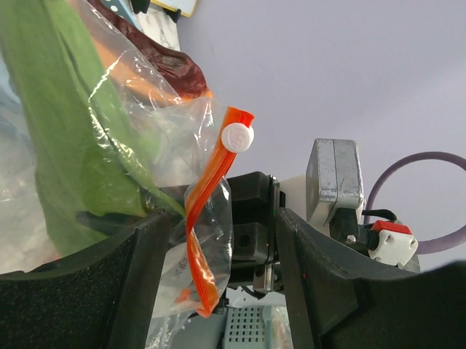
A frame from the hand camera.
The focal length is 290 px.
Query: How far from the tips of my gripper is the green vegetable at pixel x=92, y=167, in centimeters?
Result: 6.9 centimeters
